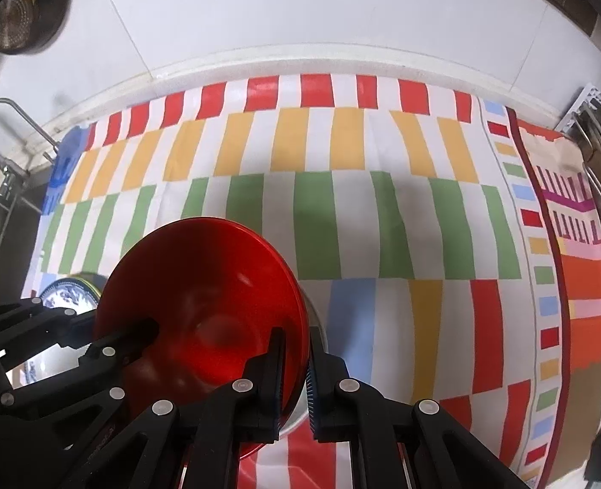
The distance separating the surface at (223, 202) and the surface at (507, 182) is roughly 34.8 centimetres.
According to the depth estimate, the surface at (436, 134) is 28.3 centimetres from the camera.
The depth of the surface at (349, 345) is 20.2 centimetres.
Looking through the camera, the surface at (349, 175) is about 26.3 centimetres away.
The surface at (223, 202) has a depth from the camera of 26.2 centimetres.
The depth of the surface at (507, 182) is 25.4 centimetres.
